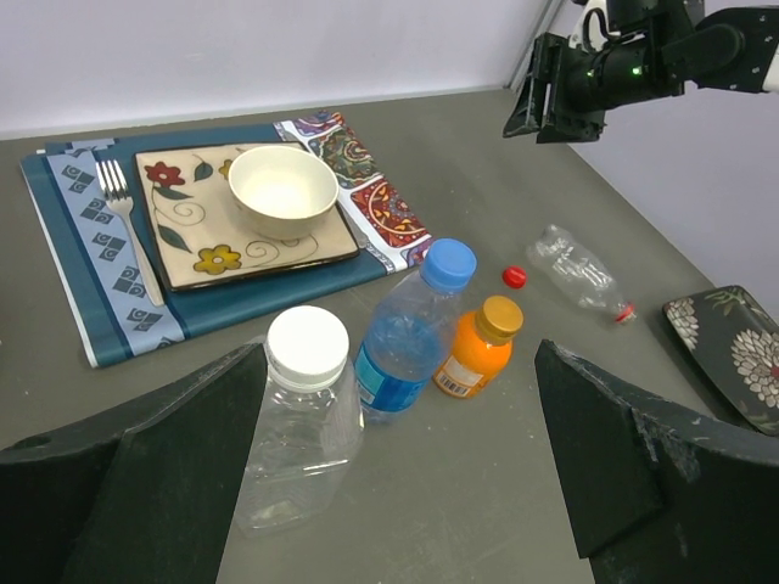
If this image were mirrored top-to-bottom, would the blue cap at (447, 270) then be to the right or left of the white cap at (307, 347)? right
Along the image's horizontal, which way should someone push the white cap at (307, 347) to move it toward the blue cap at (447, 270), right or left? right
